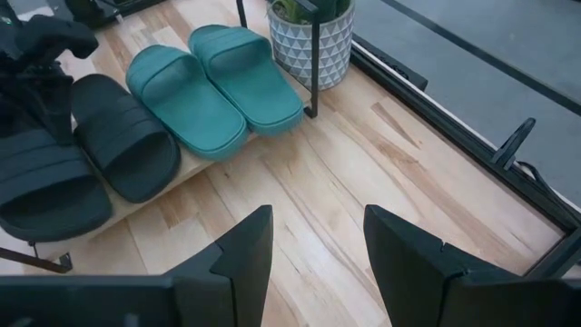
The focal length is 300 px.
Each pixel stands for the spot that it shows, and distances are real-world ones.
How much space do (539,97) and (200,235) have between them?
6.341 feet

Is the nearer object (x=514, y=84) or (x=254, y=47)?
(x=254, y=47)

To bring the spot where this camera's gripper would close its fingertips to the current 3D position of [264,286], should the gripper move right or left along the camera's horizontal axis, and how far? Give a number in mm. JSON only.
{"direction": "left", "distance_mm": 18}

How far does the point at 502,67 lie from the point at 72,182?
6.938ft

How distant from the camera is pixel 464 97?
160.6 centimetres

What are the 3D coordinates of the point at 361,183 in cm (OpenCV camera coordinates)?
(9.8, 2.6, 41.0)

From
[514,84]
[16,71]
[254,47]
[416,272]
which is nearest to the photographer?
[416,272]

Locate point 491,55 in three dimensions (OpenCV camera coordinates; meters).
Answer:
(1.217, -0.659, 1.771)

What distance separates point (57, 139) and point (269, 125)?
0.247 metres

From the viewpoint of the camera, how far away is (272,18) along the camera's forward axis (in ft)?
1.407

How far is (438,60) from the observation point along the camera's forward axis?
178.0 cm

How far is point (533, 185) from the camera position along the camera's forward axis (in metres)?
0.374

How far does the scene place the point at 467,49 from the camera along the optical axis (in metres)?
1.816

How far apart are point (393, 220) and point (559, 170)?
67.69 inches

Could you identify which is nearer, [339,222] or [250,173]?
[339,222]

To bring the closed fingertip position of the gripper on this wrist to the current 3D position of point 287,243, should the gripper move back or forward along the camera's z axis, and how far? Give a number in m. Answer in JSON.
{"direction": "forward", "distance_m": 0.263}

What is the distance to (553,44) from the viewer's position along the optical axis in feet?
5.851

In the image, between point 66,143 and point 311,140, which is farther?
point 311,140

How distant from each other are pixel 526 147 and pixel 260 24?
56.94 inches

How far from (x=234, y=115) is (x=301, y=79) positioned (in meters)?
0.147

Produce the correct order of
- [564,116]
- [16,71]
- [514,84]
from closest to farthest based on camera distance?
1. [16,71]
2. [564,116]
3. [514,84]

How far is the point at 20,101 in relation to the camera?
0.330 metres

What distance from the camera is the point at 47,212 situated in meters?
0.320

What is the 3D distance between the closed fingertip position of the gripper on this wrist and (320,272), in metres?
0.267

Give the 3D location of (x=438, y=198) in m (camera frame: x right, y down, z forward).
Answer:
(0.197, 0.045, 0.391)

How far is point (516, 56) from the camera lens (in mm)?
1752

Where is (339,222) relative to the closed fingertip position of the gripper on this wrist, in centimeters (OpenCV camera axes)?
(5.2, 5.6, 27.4)
